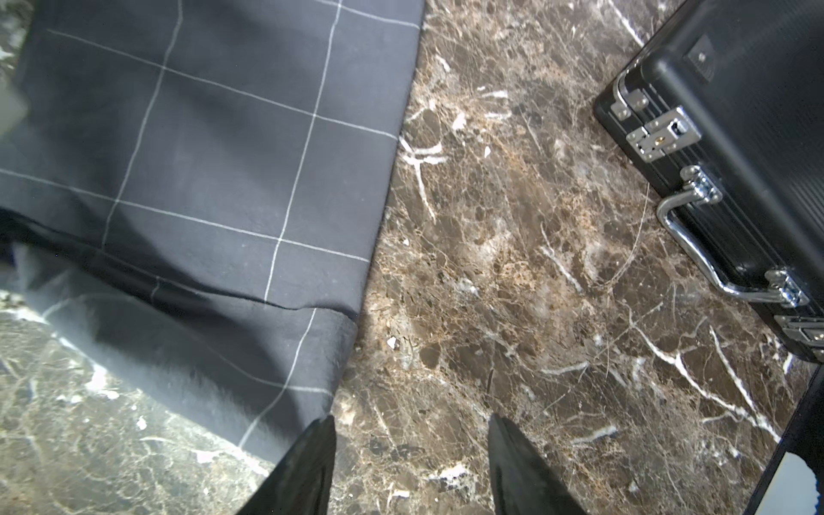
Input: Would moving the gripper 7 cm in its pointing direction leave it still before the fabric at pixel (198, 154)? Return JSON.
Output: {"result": true}
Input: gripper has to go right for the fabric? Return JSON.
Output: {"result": false}
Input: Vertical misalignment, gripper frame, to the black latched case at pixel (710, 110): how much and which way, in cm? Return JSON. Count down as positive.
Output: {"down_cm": -8.8}
